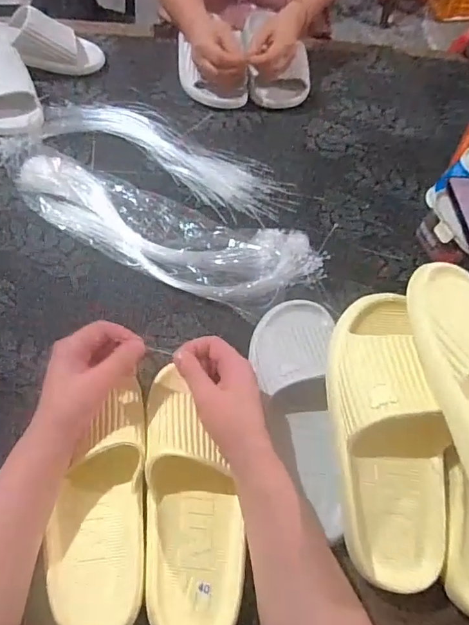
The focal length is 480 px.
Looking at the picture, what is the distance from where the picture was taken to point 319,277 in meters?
0.626

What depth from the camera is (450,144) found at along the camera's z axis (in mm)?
862

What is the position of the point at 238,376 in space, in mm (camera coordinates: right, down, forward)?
(0, 60, 452)

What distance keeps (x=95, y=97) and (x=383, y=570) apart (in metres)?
0.766

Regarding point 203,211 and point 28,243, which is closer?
point 28,243

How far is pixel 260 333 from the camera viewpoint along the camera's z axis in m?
0.565

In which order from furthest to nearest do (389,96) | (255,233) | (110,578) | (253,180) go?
(389,96)
(253,180)
(255,233)
(110,578)

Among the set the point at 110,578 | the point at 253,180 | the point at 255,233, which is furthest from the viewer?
the point at 253,180

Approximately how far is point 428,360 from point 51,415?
0.325 meters

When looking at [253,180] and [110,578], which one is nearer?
[110,578]

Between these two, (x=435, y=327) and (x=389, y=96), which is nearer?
(x=435, y=327)

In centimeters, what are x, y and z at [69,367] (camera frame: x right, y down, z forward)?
(-14.9, 4.9, 40.9)

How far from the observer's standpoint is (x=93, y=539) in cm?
42.1

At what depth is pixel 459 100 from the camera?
36.57 inches

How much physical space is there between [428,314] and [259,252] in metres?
0.231

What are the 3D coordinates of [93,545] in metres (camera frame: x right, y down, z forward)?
(-0.130, 0.211, 0.419)

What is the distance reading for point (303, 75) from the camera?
2.803 feet

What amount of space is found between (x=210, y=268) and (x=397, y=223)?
0.958ft

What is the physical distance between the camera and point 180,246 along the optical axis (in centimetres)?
64.4

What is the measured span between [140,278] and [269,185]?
259mm

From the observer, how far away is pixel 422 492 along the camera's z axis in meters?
0.467

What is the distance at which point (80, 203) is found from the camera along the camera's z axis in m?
0.626

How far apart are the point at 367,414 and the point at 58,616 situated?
316 mm
